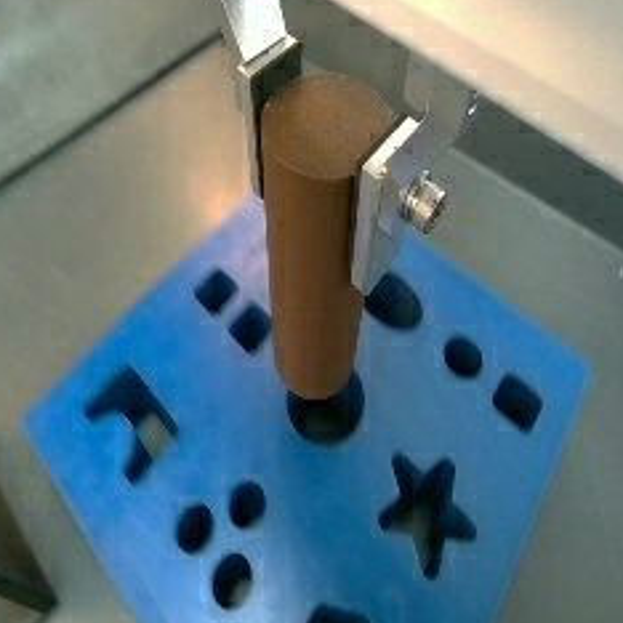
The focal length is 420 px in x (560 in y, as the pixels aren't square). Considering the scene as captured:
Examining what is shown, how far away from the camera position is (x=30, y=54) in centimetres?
39.7

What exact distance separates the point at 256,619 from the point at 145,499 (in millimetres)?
71

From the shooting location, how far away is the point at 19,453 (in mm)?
270

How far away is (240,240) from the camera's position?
0.935 ft

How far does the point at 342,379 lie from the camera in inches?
7.09

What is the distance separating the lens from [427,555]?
0.781 feet

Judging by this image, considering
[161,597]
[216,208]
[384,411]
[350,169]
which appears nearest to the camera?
[350,169]

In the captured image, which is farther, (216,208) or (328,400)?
(216,208)

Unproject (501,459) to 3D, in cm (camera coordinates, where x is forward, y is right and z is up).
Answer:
(21.7, 9.8, -5.7)

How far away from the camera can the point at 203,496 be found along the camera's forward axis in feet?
0.680

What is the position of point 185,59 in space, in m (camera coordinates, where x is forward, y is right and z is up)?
(0.487, -0.151, 0.227)

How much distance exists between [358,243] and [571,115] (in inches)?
2.54

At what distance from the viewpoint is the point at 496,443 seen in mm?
221

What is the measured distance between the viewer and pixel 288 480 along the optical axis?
21.2cm

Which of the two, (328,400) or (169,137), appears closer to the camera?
(328,400)

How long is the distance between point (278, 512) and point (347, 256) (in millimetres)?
115

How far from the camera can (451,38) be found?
76 mm

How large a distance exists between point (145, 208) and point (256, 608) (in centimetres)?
28.6

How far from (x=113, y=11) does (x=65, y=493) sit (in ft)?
1.320

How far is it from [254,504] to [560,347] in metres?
0.190

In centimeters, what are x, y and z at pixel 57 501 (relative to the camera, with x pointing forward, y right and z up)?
(25.7, -16.1, -9.0)

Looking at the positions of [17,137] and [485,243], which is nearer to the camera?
[485,243]

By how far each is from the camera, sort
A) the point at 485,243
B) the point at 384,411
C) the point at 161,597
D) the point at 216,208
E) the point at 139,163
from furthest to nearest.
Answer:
the point at 139,163
the point at 216,208
the point at 485,243
the point at 384,411
the point at 161,597
